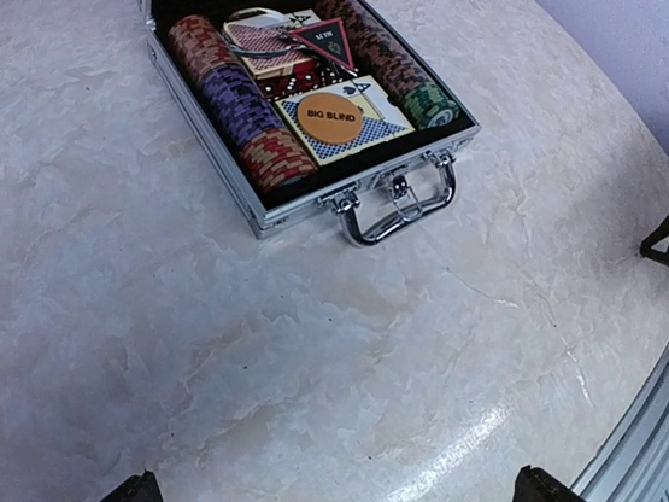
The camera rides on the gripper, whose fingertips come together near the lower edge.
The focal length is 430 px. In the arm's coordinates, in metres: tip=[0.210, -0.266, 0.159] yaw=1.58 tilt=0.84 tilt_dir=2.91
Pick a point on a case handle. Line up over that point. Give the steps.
Case handle: pixel (414, 211)
Spot straight below the gripper: (270, 466)
Gap right in the picture ≈ 0.099 m
Gap up in the picture ≈ 0.170 m
Picture right, in the arm's axes = (cos(yaw), sin(yaw)) = (cos(1.58), sin(1.58)) = (-0.009, 1.000)
Picture up, in the arm's axes = (-sin(yaw), cos(yaw)) = (-1.000, -0.009)
Move = gap right · picture right + gap up · picture up = 0.099 · (-0.009, 1.000) + 0.170 · (-1.000, -0.009) = (-0.171, 0.097) m
Goal = tip + move = (0.210, -0.266) + (-0.171, 0.097) = (0.039, -0.169) m
Distance to move = √((-0.171)² + 0.097²) = 0.197 m
Already lined up (within 0.02 m)? 0.197 ≥ 0.02, so no
